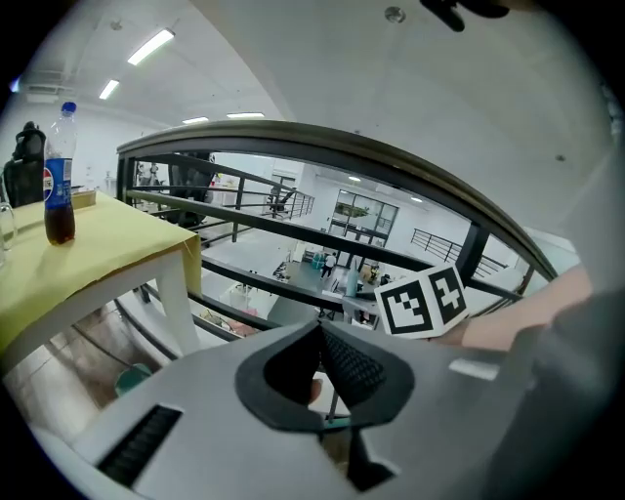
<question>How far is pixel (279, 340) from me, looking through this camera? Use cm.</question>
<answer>7.6 centimetres</answer>
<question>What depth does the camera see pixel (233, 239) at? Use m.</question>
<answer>1.826 metres</answer>
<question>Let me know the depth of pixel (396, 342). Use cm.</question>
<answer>6.6 centimetres</answer>
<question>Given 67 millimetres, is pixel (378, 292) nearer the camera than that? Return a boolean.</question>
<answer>false</answer>
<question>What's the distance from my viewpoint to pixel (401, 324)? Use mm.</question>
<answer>134 millimetres</answer>
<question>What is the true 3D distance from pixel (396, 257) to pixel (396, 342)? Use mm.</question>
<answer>313 millimetres</answer>
